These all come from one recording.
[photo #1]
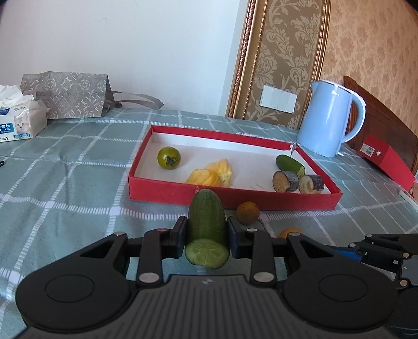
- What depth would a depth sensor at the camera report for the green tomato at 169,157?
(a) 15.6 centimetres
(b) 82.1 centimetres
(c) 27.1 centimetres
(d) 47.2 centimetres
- c
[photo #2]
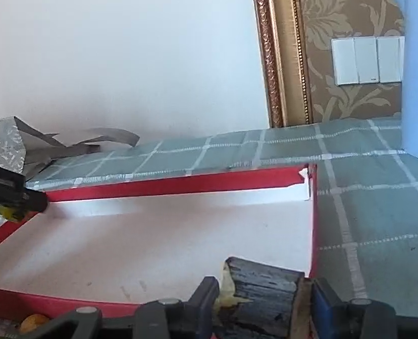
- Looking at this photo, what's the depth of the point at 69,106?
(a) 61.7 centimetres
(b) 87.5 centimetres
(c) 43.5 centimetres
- b
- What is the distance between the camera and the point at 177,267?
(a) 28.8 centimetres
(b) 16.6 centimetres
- a
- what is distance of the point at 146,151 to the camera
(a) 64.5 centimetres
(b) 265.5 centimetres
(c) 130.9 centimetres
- a
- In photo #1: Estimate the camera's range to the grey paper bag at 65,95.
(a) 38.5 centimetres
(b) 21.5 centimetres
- a
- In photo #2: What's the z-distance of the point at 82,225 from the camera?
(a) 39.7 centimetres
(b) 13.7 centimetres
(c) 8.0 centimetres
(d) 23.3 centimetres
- a
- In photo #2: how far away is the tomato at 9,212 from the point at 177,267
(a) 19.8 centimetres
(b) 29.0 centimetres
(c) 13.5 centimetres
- c
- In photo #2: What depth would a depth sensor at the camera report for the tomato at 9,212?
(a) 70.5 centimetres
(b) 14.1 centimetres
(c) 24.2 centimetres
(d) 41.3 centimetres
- c
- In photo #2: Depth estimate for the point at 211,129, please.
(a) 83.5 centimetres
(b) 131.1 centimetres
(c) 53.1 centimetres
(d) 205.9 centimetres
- a
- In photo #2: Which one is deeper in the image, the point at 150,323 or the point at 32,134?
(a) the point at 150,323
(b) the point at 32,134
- b
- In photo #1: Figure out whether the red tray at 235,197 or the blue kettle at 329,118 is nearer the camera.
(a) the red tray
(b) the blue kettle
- a
